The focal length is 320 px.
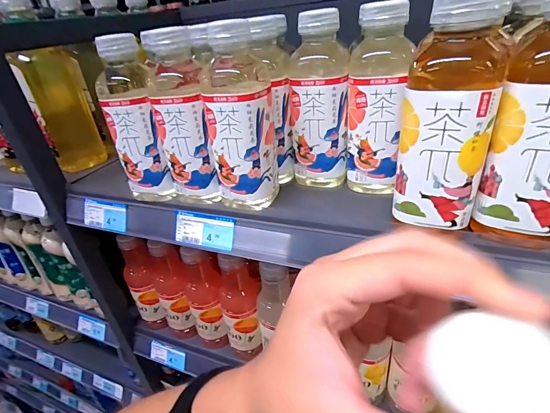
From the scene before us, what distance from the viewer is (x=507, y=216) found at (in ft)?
0.86

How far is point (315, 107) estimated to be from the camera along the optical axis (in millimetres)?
351

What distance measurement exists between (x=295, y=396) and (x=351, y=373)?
0.094ft

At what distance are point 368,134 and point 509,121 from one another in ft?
0.41

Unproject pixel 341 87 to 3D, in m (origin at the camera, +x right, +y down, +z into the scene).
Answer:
(0.068, -0.123, 0.338)

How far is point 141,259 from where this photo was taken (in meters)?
0.56

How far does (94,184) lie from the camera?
515 millimetres

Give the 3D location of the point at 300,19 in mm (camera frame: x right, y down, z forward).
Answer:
(26, -191, 336)

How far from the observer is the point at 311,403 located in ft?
0.46

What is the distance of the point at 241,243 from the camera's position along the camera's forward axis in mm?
368

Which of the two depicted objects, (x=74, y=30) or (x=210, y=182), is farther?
(x=74, y=30)

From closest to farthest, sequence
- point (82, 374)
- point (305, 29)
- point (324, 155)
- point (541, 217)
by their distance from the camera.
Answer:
point (541, 217) → point (305, 29) → point (324, 155) → point (82, 374)

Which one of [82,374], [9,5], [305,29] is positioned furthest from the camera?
[82,374]

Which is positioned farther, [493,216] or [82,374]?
[82,374]

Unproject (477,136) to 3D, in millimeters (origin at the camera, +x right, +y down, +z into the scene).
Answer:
(145, -50, 237)

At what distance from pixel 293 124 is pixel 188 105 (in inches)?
4.71

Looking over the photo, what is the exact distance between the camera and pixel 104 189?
0.52 meters

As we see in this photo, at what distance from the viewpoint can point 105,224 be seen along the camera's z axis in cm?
44.6

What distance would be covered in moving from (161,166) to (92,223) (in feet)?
0.52

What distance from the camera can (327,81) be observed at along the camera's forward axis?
33.6 cm

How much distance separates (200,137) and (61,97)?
0.35m

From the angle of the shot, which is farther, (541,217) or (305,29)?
(305,29)

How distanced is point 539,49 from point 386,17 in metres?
0.13
